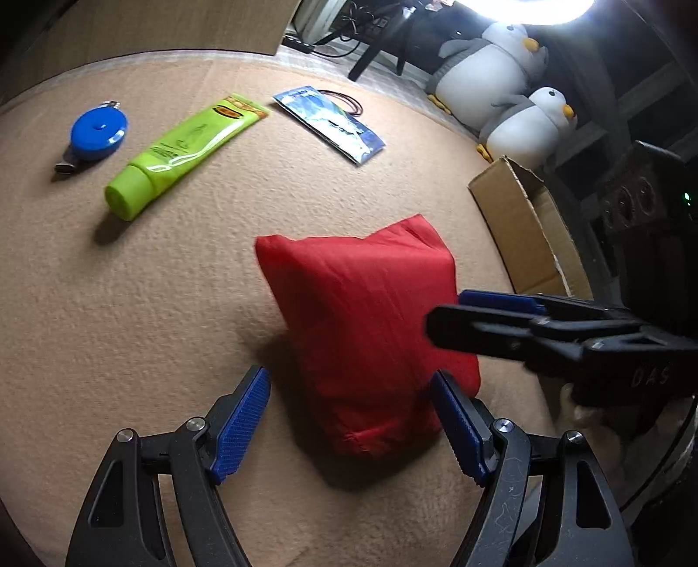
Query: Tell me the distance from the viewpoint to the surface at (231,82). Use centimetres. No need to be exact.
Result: approximately 18 centimetres
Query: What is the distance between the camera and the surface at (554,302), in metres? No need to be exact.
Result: approximately 0.13 metres
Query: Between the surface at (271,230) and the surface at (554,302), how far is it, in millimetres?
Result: approximately 180 millimetres
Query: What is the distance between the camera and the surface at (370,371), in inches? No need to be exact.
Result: approximately 4 inches
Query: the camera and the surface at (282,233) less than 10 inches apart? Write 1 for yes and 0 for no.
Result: 1
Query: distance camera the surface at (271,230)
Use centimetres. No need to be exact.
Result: approximately 15 centimetres
